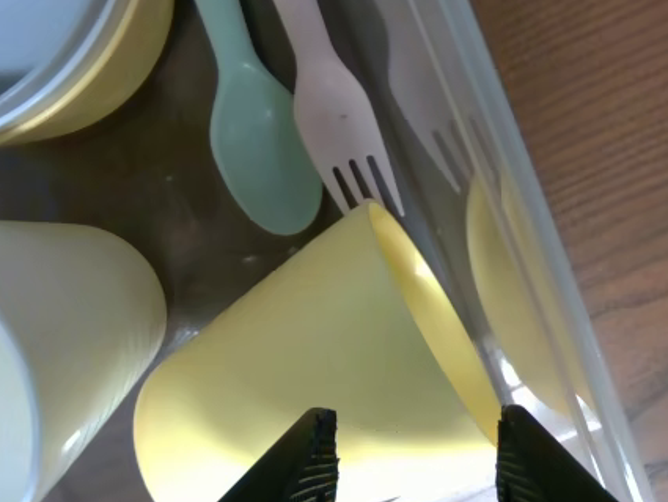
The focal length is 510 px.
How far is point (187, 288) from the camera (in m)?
0.178
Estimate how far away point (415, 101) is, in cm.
17.6
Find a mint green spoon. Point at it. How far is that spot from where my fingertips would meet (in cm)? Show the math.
Where the fingertips would meet: at (399, 433), depth ≈ 9.5 cm
Mint green spoon: at (263, 159), depth ≈ 16.7 cm
Ahead = object depth - fingertip depth = 16.7 - 9.5 = 7.2 cm
Right of the fingertips ≈ -4.5 cm
Down from the fingertips ≈ -6.4 cm
Straight-line distance = √(ahead² + right² + down²) = √(7.2² + (-4.5)² + (-6.4)²) = 10.6 cm
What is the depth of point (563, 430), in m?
0.189
